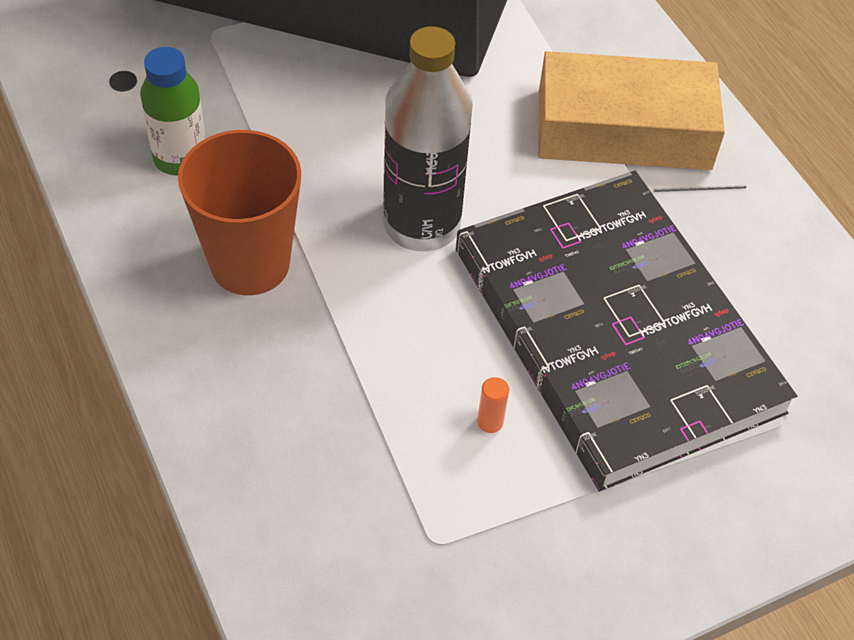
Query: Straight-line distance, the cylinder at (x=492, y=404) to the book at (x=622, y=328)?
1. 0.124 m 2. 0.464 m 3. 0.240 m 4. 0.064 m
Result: 1
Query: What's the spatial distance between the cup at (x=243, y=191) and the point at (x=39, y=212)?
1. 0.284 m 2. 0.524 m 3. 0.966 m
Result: 3
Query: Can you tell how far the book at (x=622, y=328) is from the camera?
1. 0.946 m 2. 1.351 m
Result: 1
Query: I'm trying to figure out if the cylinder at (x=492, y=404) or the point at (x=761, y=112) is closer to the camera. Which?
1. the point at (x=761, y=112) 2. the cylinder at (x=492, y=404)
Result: 2
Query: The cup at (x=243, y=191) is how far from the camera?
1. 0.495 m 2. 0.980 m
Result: 2
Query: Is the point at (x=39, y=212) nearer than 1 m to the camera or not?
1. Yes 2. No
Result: 2
